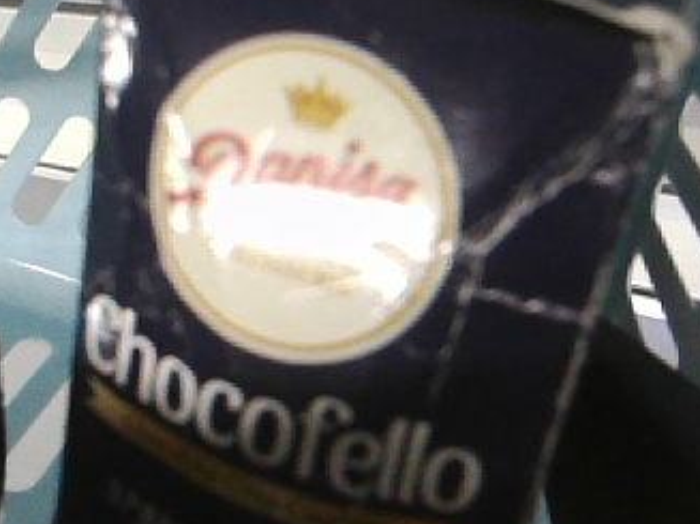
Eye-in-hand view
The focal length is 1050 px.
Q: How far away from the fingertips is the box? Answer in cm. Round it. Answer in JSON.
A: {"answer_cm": 4}
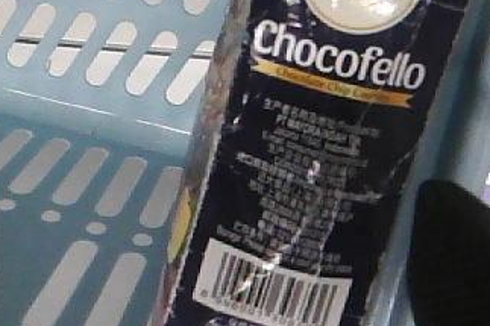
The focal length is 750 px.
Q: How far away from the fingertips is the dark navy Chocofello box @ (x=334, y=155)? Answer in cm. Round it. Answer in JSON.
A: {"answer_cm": 3}
